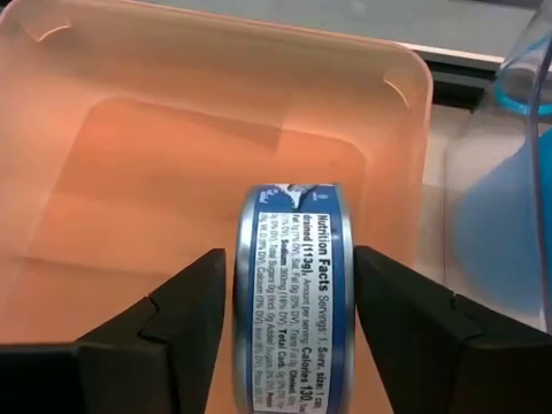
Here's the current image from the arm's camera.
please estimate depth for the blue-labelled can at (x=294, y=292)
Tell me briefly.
It's about 10.2 cm away.
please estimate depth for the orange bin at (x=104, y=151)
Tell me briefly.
It's about 20.8 cm away.
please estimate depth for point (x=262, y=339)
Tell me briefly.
It's about 10.1 cm away.
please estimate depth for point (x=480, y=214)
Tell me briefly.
It's about 17.5 cm away.
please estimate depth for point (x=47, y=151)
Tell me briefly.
It's about 19.2 cm away.
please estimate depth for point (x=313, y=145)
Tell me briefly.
It's about 21.1 cm away.
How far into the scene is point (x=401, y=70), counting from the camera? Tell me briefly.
Point (x=401, y=70) sits about 15.7 cm away.
